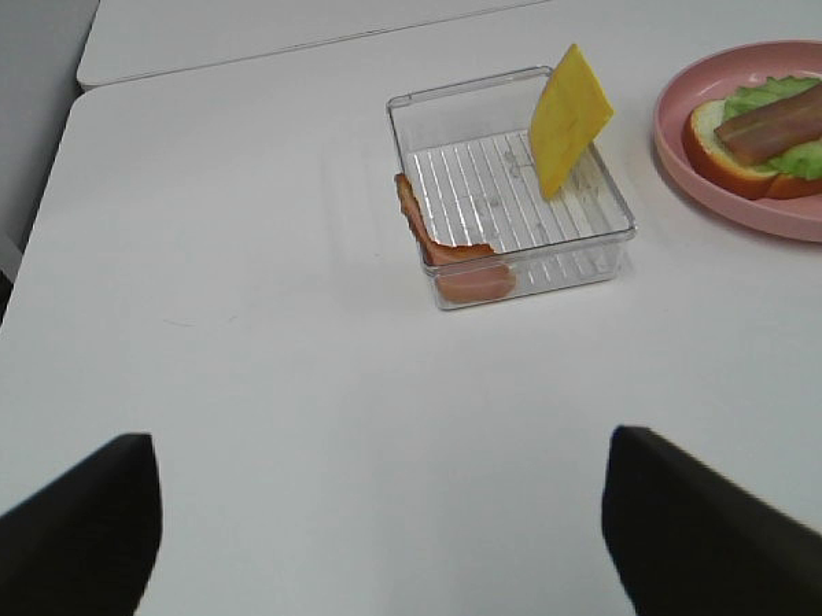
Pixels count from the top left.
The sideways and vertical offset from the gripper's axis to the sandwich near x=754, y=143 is 0.258 m to the right and 0.007 m up.
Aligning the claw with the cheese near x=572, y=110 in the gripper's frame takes 0.142 m to the right and 0.026 m up.
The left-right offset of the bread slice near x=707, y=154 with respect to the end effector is 0.235 m to the right.
